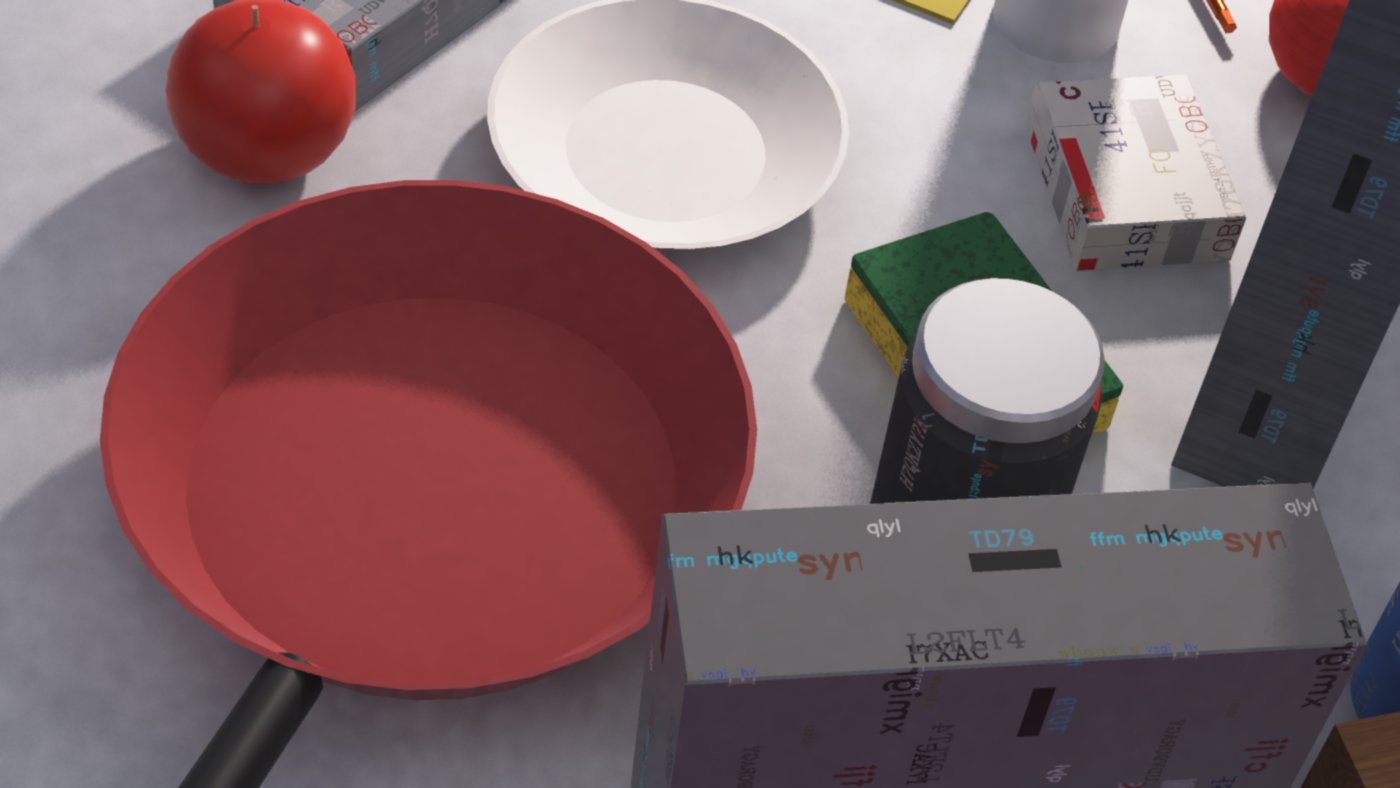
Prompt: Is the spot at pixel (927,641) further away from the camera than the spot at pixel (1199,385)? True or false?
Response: false

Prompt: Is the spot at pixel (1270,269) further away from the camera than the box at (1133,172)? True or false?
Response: false

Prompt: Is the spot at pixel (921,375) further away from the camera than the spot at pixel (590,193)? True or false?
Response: false

